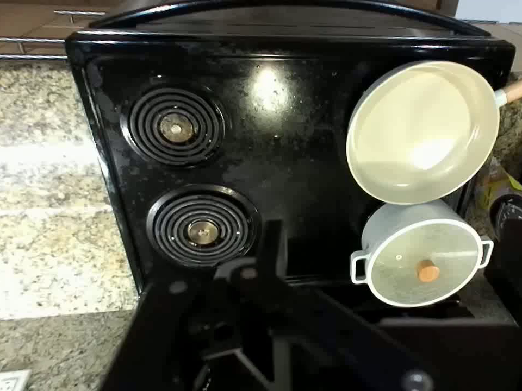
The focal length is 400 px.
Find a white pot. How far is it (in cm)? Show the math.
Pixel: (423, 256)
Opposite edges: (380, 299), (453, 210)
Size in the image = sqrt((453 - 380)**2 + (299 - 210)**2) = 115 px
Real size ~ 24.5 cm
Distance = focal length * real size / size in the image = 400 * 24.5 / 115 = 85.2 cm
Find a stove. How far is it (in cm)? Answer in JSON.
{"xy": [223, 87], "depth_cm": 66.9}
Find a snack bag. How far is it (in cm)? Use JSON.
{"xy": [508, 201], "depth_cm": 83.6}
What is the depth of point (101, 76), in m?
0.63
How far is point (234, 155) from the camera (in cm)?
74.5
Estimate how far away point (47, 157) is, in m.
0.76
